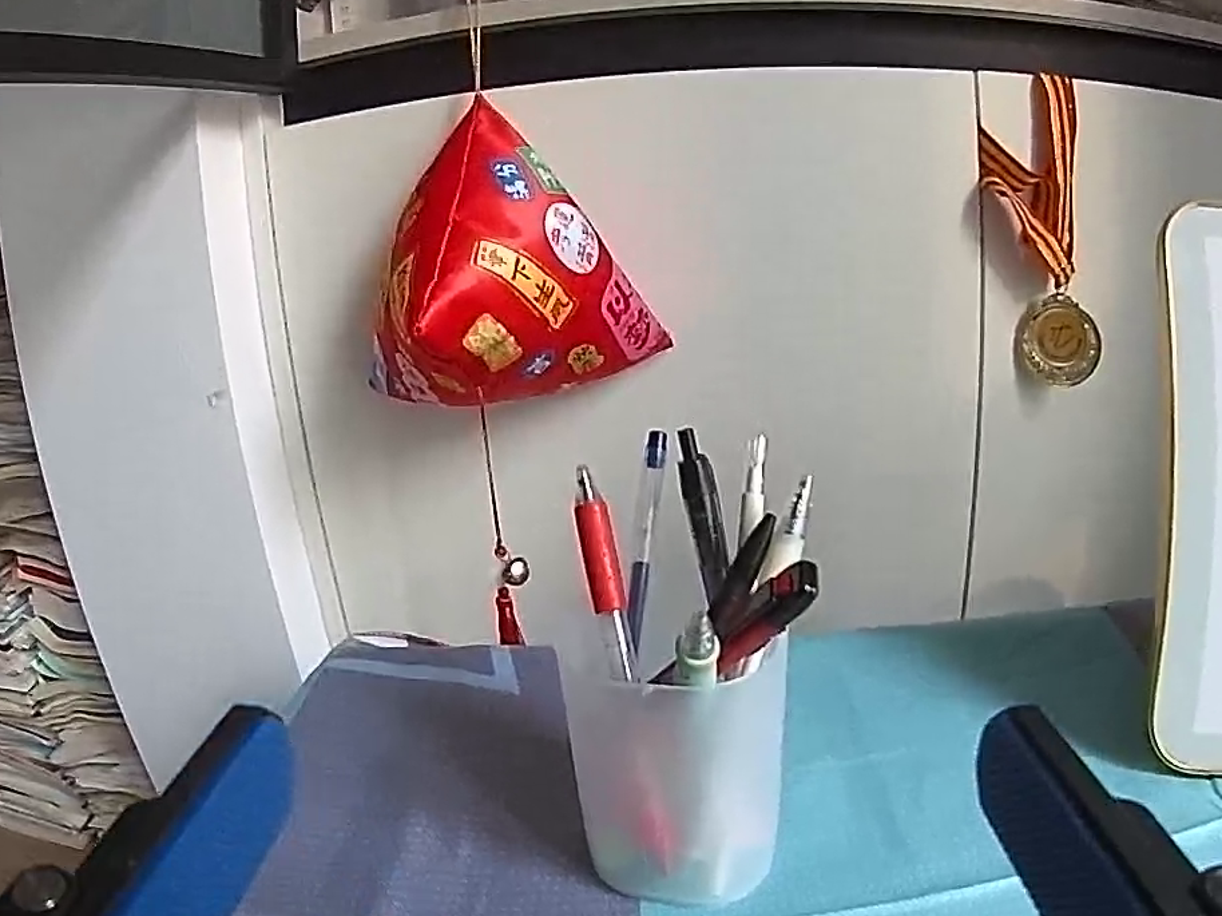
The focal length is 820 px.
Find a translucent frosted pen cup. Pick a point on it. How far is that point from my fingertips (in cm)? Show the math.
Where the fingertips would meet: pixel (645, 692), depth ≈ 13.1 cm
Translucent frosted pen cup: pixel (675, 766), depth ≈ 22.5 cm
Forward = object depth − fingertip depth = 22.5 − 13.1 = 9.4 cm
Right of the fingertips ≈ 0.9 cm
Down from the fingertips ≈ 4.8 cm
Straight-line distance = √(forward² + right² + down²) = √(9.4² + 0.9² + 4.8²) = 10.6 cm
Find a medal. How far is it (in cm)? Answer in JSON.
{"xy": [1060, 344], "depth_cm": 53.8}
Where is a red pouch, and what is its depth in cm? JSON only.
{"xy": [504, 296], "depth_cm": 42.8}
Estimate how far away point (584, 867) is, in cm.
26.9
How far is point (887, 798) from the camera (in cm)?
29.0
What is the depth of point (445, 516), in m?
0.63
